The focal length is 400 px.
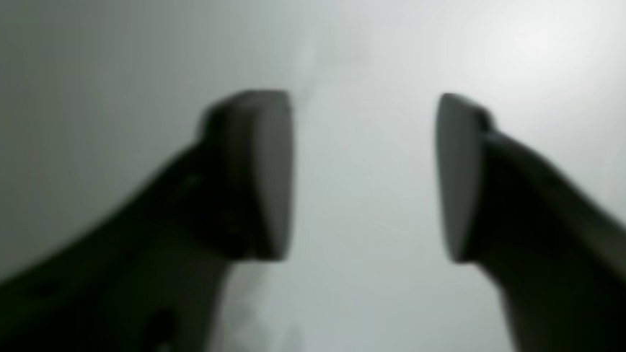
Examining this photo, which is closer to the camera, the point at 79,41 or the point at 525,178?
the point at 525,178

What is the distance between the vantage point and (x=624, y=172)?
0.806 feet

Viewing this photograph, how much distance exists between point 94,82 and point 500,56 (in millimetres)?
238

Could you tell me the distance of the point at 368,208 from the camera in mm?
231

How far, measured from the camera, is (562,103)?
243 mm

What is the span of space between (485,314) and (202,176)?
8.44 inches

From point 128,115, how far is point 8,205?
0.229ft

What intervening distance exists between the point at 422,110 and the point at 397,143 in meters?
0.026

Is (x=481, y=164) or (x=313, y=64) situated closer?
(x=481, y=164)

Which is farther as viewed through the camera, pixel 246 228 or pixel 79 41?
pixel 79 41

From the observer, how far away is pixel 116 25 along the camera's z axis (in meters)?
0.221

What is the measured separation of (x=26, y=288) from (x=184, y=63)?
0.182 meters

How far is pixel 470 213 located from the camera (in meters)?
0.089

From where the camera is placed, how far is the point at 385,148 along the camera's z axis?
231 mm

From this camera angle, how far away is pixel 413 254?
0.233 meters

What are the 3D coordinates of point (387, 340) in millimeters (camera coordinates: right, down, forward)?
(44, 94, 231)

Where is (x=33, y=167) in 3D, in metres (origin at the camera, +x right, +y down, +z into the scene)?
(-0.138, -0.005, 0.216)

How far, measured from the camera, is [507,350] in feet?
0.772

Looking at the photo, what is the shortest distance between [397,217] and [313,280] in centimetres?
6.0

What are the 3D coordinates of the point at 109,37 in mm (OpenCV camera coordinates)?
(-107, -74, 221)

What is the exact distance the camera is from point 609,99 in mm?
247
